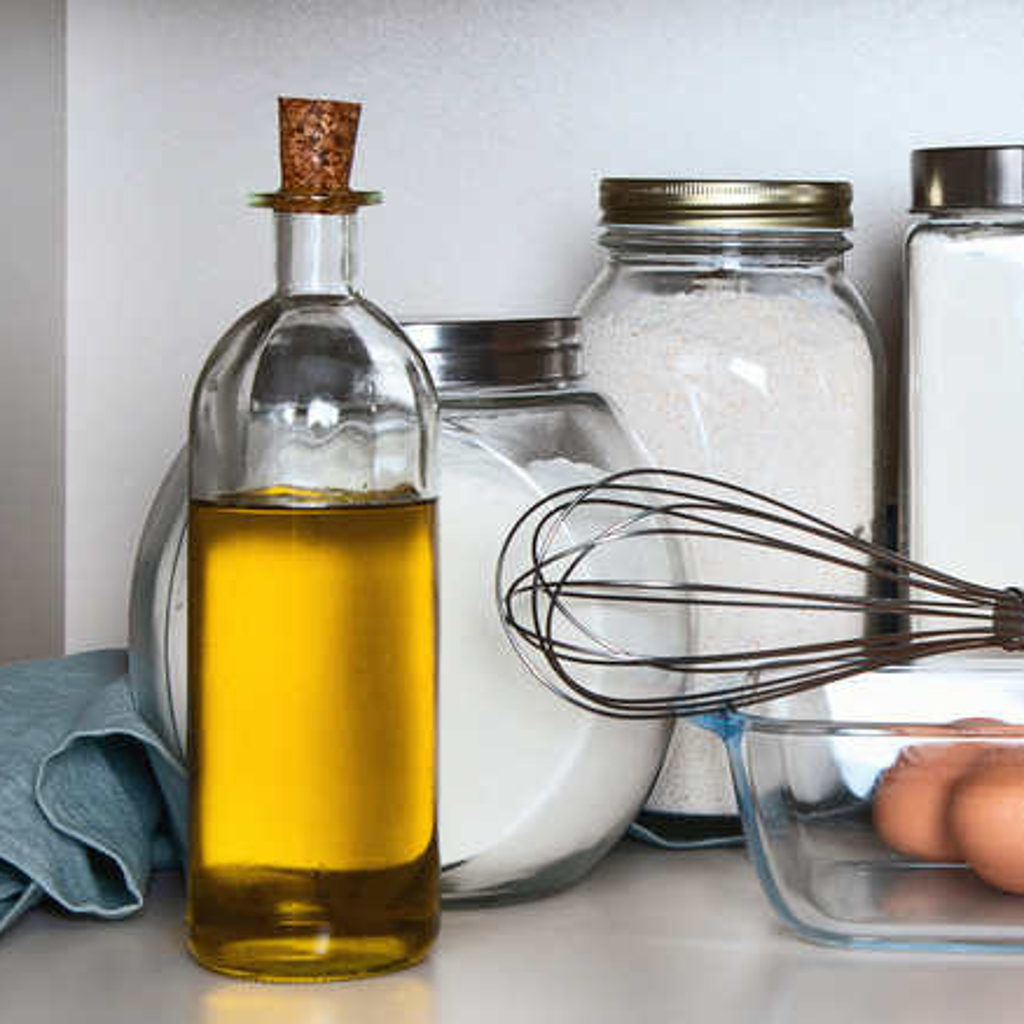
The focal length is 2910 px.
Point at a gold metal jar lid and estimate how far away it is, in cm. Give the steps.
Location: (725, 204)
Edges: (602, 202), (849, 204)
Apparent size = sqrt((849 - 602)**2 + (204 - 202)**2) = 247 px
Actual size ~ 8.7 cm
Depth = focal length * actual size / apparent size = 2910 * 8.7 / 247 = 102.5 cm
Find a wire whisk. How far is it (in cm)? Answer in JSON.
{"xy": [805, 604], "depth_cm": 104.0}
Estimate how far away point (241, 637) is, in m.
0.885
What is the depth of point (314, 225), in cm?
90.0
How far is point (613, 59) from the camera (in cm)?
118.0
